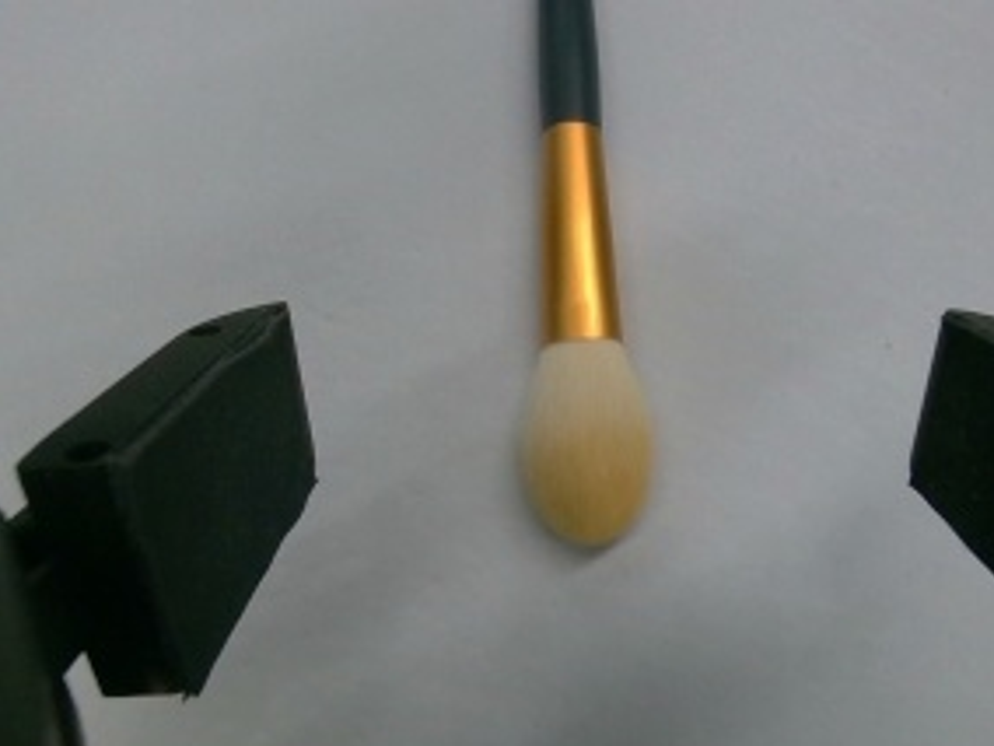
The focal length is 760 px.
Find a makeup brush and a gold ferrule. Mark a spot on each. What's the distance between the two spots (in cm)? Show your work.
Makeup brush: at (589, 429), depth ≈ 13.5 cm
Gold ferrule: at (582, 316), depth ≈ 14.4 cm
Gap across the image ≈ 2.1 cm
Depth gap = 14.4 − 13.5 = 0.9 cm
Straight-line distance = √(gap across the image² + depth gap²) = √(2.1² + 0.9²) = 2.3 cm
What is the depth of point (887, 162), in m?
0.170
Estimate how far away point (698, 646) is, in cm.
14.5
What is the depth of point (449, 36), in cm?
16.6
